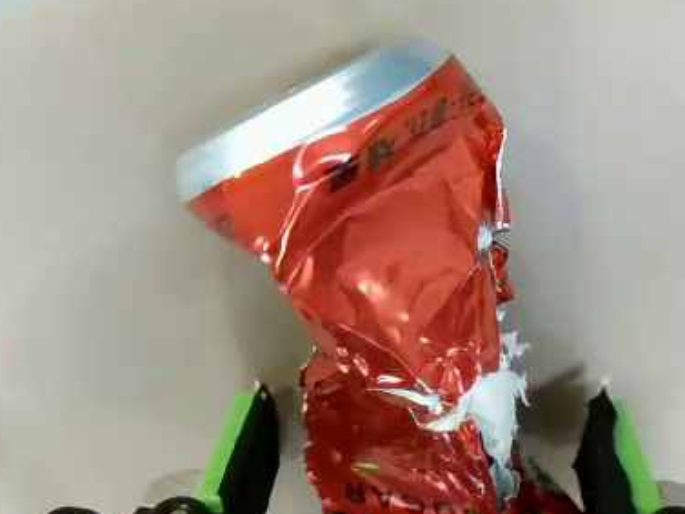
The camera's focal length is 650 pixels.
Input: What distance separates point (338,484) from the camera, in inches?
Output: 4.5 inches
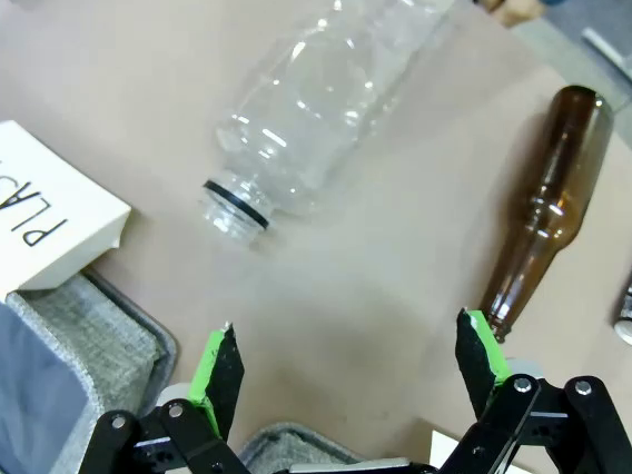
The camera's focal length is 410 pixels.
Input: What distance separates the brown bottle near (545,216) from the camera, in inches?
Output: 8.4 inches
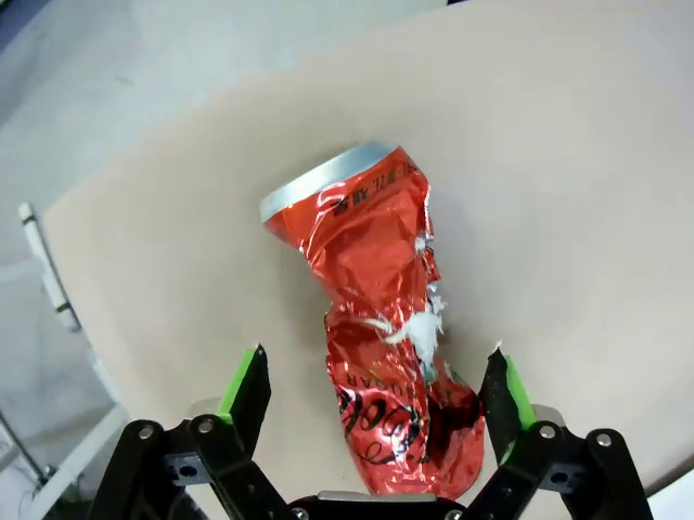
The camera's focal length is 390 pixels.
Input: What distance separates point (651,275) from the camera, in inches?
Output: 6.3 inches
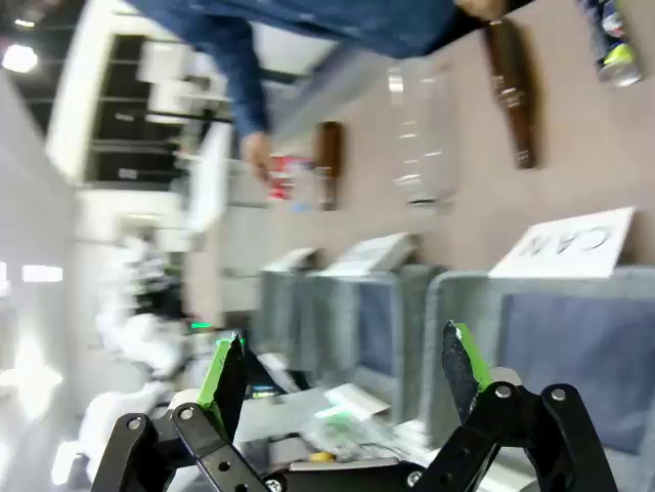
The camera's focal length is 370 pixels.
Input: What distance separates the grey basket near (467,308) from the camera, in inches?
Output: 14.4 inches
